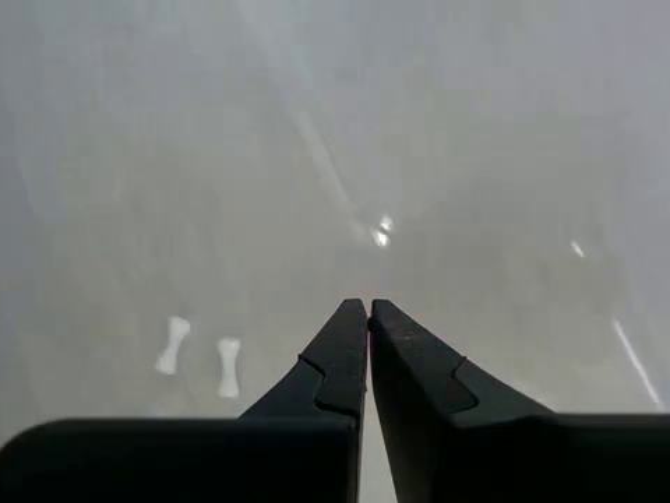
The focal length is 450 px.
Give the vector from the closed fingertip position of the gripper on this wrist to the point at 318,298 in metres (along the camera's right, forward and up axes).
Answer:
(-0.016, 0.069, 0.000)

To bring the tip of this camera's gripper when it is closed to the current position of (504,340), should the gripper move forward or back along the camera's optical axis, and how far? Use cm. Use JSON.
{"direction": "forward", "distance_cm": 5.3}

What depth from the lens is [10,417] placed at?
220 millimetres

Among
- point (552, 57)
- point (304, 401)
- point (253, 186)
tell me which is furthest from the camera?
point (253, 186)

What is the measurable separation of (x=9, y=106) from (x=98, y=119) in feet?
0.17

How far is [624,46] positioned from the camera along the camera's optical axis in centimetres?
14.9

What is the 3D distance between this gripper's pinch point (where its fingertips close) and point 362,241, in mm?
68

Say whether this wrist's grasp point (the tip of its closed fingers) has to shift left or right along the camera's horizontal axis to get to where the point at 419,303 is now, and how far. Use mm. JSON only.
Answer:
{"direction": "right", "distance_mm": 21}

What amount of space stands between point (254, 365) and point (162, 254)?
62 millimetres

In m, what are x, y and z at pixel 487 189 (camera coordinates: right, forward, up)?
(0.054, 0.161, 0.022)

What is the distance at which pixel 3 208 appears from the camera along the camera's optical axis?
217mm

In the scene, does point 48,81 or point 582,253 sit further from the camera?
point 48,81

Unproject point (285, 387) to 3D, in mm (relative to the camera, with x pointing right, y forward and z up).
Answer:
(-7, 66, -20)

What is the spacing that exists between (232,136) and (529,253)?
0.12 m

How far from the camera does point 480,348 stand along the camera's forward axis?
16.4 centimetres

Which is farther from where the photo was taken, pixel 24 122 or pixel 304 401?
pixel 24 122

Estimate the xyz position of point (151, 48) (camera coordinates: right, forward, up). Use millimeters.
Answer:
(-78, 193, 87)

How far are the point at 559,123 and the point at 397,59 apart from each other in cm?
6.1

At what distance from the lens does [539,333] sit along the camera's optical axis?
15.9 cm

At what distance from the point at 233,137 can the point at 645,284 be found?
159 millimetres

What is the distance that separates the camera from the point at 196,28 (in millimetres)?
187

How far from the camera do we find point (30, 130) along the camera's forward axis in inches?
8.30

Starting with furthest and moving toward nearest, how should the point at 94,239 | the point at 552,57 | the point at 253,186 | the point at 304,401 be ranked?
the point at 94,239
the point at 253,186
the point at 552,57
the point at 304,401

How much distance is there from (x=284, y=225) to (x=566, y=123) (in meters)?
0.11

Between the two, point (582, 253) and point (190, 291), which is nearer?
point (582, 253)

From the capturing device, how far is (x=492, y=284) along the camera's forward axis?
0.16m

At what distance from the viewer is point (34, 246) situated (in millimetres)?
213
